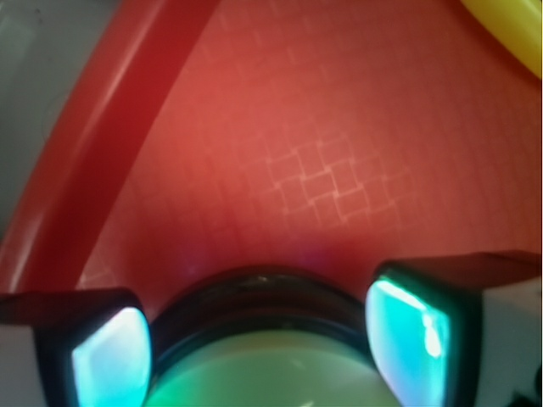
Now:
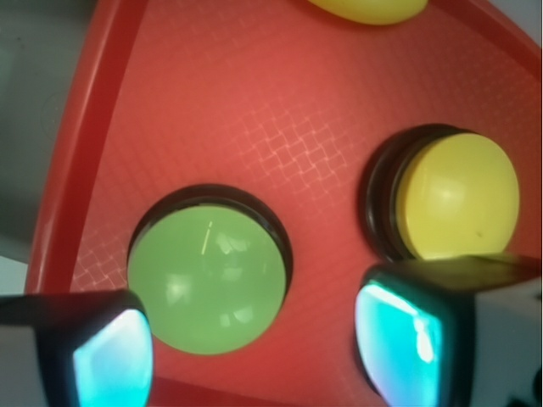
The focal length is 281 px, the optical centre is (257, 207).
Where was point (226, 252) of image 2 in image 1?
out of view
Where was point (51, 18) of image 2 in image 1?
out of view
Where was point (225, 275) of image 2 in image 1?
out of view
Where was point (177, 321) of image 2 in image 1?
out of view
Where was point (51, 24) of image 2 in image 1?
out of view
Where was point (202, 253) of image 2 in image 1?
out of view
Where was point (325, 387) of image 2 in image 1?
out of view
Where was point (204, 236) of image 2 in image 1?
out of view
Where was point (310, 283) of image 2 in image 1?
out of view
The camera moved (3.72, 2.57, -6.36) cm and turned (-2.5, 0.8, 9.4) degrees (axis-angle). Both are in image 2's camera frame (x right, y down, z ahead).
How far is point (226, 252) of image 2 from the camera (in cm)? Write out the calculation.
Same point in image 1: out of view, so can't triangulate
Estimated depth ≈ 11.4 cm
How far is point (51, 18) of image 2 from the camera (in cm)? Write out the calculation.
Same point in image 1: out of view, so can't triangulate
Estimated depth ≈ 13.7 cm
